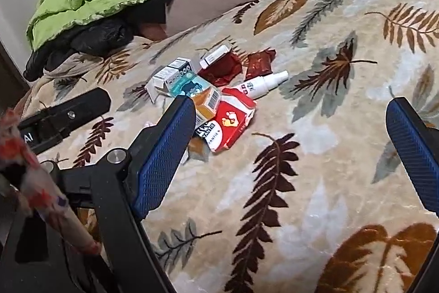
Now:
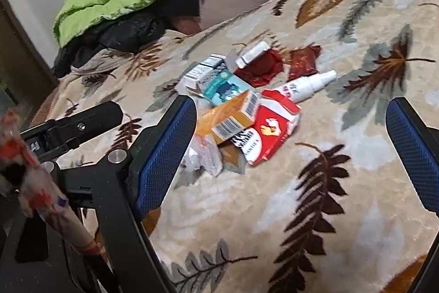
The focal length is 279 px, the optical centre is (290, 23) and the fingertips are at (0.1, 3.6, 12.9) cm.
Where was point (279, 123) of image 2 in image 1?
[237, 116]
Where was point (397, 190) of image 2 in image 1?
[340, 170]
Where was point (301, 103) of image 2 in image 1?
[257, 99]
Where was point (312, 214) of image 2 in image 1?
[267, 192]
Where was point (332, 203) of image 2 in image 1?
[284, 182]
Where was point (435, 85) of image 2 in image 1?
[375, 83]
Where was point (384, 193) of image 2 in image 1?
[329, 173]
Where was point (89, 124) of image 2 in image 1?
[78, 113]
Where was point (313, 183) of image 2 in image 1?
[268, 166]
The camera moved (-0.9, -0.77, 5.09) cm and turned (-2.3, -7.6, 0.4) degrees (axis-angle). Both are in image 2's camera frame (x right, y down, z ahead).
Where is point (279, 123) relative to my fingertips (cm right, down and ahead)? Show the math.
Same point in image 1: (237, 116)
Lens distortion: small
Corrected for the turn = (237, 116) rotated by (2.3, 7.6, -0.4) degrees = (276, 103)
Disparity in y = 103 − 123 = -20 px
Pixels from centre = 103 − 23 = 80 px
Depth = (focal length × move down − pixels from centre × move ahead) ÷ disparity = (279 × (-0.77) − 80 × 5.09) ÷ (-20) = (-214.83 − 407.2) ÷ (-20) = -622.03 ÷ (-20) = 31.1 cm
Right of the camera ≈ -1.3 cm
Down from the camera ≈ 11.7 cm
From the fingertips = (right, down, depth) − fingertips = (-1.3, 11.7, 31.1) − (0.1, 3.6, 12.9) = (-1.4, 8.1, 18.2) cm
Is that point where the fingertips would close? no
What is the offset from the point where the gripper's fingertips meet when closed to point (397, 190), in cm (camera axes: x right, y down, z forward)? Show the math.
Same point in image 1: (340, 170)
Lens distortion: too large to triangulate
Depth by eye ≈ 20.4 cm
Right of the camera ≈ 9.7 cm
Down from the camera ≈ 15.1 cm
From the fingertips = (right, down, depth) − fingertips = (9.7, 15.1, 20.4) − (0.1, 3.6, 12.9) = (9.6, 11.5, 7.5) cm
Is that point where the fingertips would close? no
